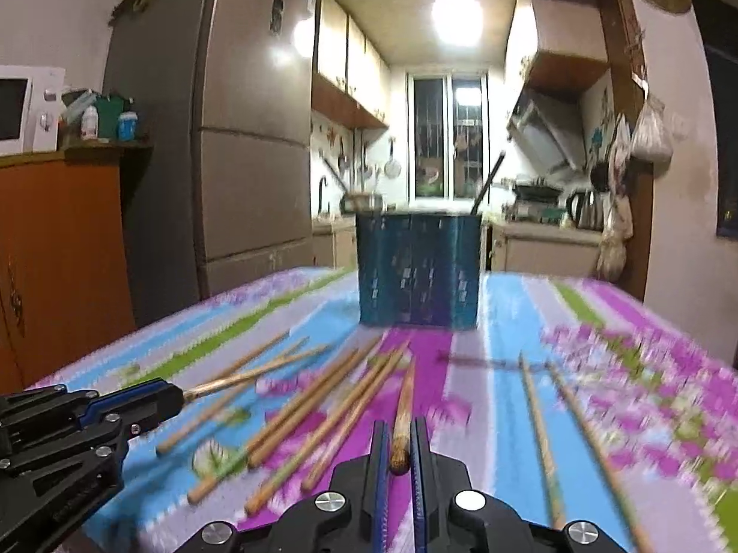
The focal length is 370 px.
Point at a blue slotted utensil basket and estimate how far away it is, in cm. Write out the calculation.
Position in the image: (416, 259)
Endpoints: (358, 268), (478, 272)
Size in the image = sqrt((478 - 358)^2 + (272 - 268)^2) = 120 px
Physical size ≈ 14.3 cm
Distance from the camera = focal length * physical size / size in the image = 370 * 14.3 / 120 = 44.1 cm
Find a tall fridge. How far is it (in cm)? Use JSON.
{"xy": [212, 62], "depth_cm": 67.7}
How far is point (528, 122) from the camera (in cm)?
219.8
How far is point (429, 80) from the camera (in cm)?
302.5
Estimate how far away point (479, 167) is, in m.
3.28
